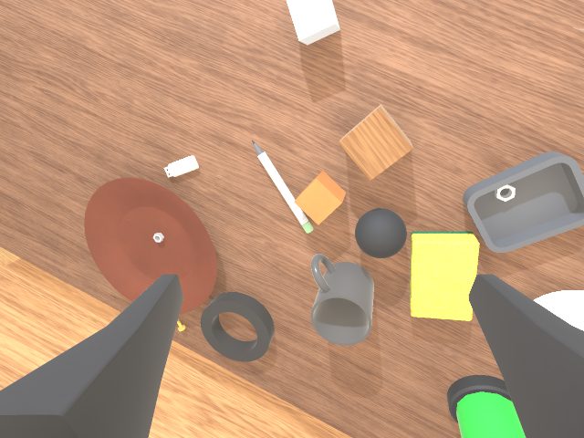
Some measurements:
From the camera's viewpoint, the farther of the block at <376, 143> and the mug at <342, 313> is the mug.
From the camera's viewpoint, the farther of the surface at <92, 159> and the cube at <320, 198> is the surface at <92, 159>.
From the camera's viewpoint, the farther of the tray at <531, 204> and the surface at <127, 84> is the surface at <127, 84>.
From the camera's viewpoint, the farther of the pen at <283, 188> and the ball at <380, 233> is the pen.
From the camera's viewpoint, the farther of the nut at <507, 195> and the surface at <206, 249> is the surface at <206, 249>.
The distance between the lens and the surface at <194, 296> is 49cm.
